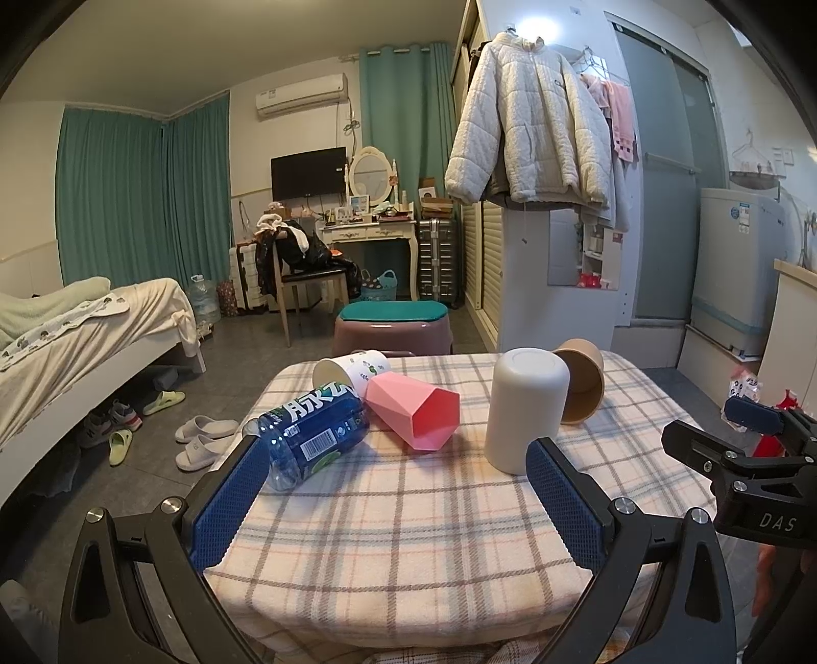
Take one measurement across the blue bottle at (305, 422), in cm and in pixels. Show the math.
Physical span ~ 6.7 cm
Endpoints: (294, 399), (327, 464)
Apparent span = sqrt((327 - 294)**2 + (464 - 399)**2) = 73 px
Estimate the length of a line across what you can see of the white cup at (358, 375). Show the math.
Physical span ~ 9.9 cm
Endpoints: (312, 384), (390, 369)
Apparent span = sqrt((390 - 312)**2 + (384 - 369)**2) = 79 px
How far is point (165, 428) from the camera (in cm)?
111.8
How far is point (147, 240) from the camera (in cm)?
246.7
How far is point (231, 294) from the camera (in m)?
2.652
